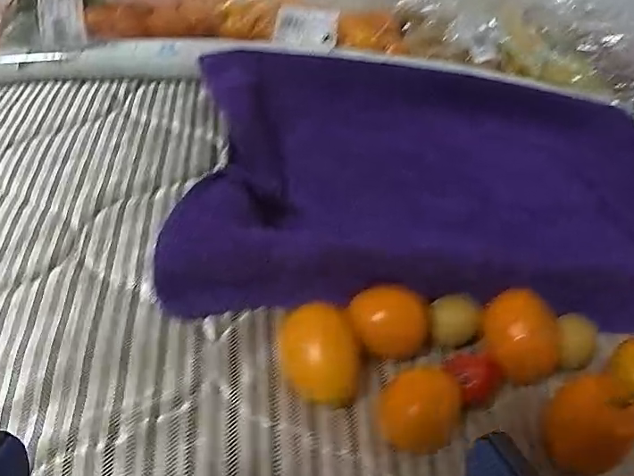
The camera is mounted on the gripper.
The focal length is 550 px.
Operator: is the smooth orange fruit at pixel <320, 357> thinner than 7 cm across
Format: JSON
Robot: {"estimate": true}
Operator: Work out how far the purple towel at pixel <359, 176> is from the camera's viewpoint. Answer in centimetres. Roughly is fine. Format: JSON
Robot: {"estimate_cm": 32}
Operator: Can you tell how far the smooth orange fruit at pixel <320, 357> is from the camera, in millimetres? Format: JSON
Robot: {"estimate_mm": 208}
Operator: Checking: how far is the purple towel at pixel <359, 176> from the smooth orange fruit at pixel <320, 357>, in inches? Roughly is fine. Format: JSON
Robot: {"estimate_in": 6}
